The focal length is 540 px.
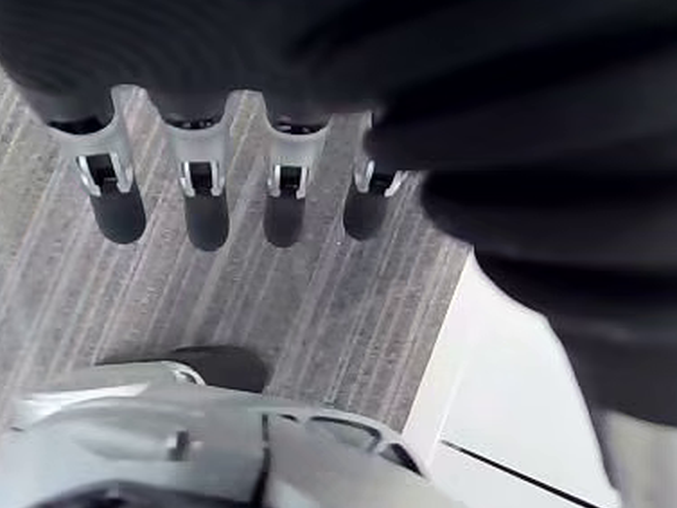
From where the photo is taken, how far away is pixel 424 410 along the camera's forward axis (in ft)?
1.90

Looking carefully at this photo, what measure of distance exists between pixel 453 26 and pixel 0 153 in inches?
23.80

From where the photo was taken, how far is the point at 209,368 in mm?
550

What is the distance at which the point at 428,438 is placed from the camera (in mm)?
548

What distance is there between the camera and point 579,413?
0.38 m

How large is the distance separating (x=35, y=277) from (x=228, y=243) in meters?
0.20

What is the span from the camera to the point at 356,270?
61.0 centimetres

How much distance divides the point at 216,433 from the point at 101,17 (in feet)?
0.21

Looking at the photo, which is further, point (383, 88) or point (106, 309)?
point (106, 309)

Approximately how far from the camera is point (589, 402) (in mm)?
102

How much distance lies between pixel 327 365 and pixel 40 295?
0.31m

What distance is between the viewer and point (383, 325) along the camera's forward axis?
61.1 centimetres

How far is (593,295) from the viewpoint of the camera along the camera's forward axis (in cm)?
7.6

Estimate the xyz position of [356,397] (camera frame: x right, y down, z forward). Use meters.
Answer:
(0.020, 0.157, 0.599)

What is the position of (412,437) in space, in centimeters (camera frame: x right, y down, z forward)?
(7.9, 19.5, 58.5)

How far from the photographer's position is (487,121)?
0.222 feet

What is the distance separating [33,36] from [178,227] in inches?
20.17

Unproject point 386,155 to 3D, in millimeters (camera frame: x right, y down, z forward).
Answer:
(7, -15, 81)

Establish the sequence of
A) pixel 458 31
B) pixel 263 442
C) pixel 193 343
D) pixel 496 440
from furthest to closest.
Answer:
pixel 193 343 > pixel 496 440 > pixel 263 442 > pixel 458 31

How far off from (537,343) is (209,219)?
1.102ft

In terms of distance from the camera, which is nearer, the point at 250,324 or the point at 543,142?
the point at 543,142

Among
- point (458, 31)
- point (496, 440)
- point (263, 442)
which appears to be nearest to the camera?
point (458, 31)

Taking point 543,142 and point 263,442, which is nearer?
point 543,142
